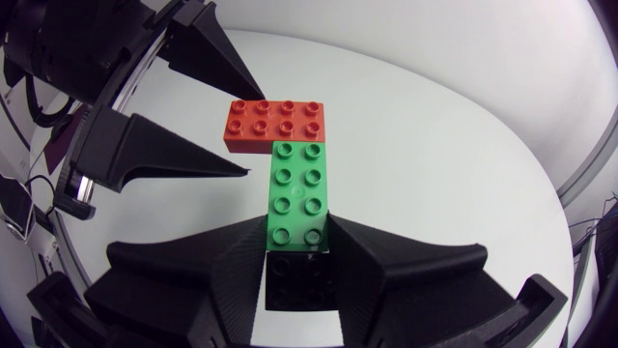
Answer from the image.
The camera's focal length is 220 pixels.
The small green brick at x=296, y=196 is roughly 3.2 cm across.
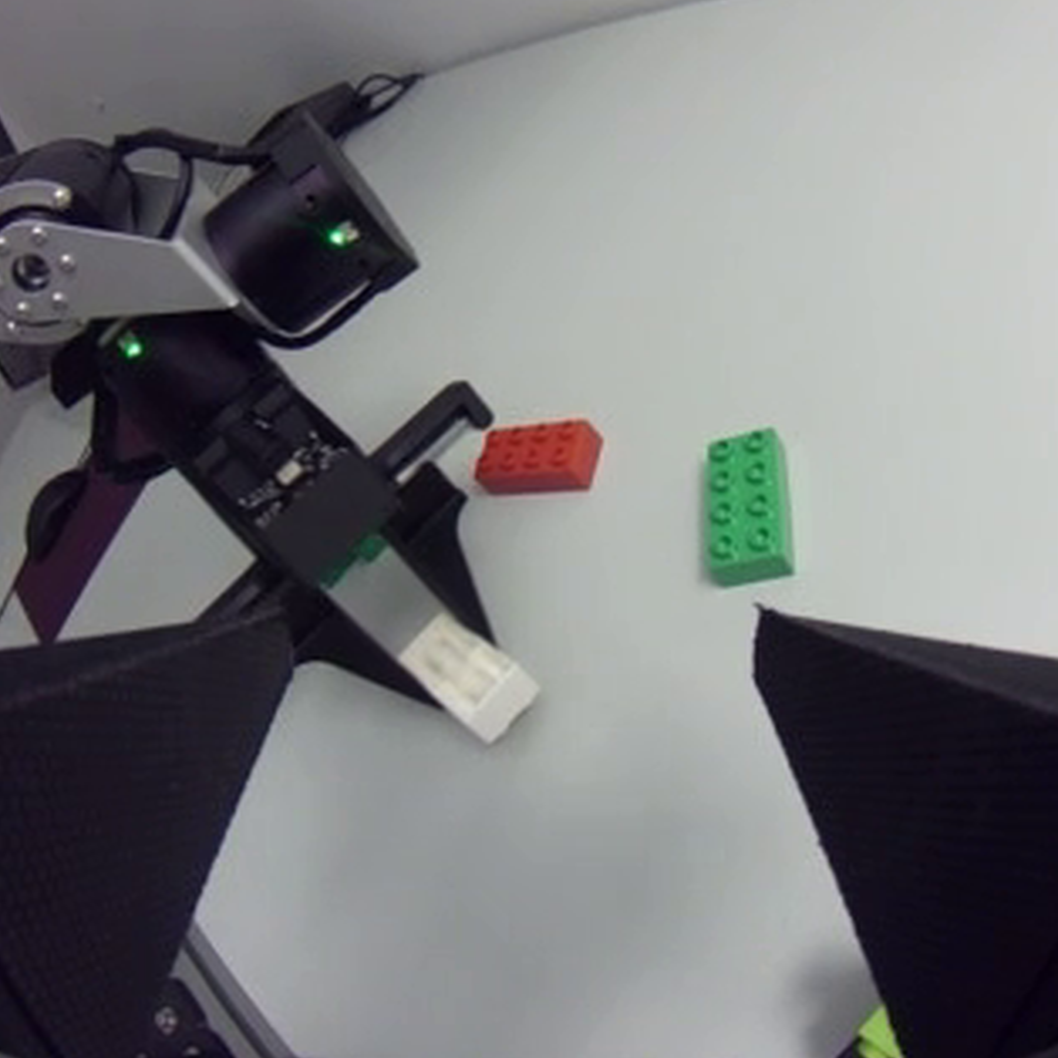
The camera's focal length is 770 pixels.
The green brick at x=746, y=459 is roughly 3.4 cm across.
